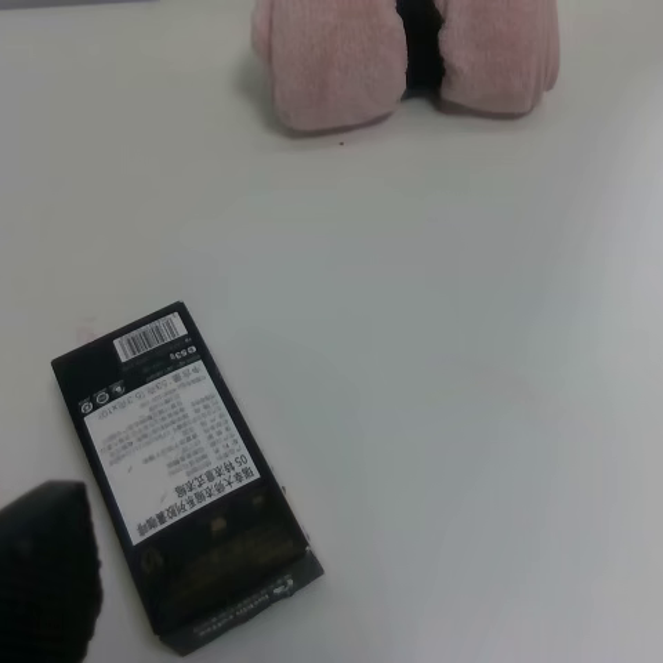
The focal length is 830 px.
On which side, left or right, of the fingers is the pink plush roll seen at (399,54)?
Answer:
left
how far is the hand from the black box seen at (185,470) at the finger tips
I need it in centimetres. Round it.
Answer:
22
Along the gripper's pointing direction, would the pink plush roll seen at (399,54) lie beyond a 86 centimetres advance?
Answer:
nope
